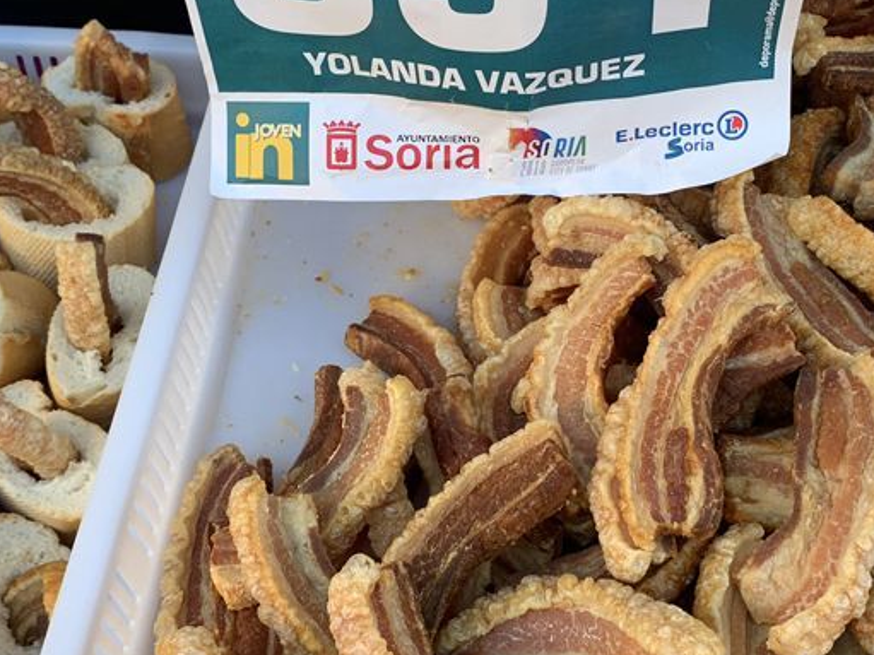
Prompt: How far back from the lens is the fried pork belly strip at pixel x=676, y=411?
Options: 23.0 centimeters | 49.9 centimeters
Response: 49.9 centimeters

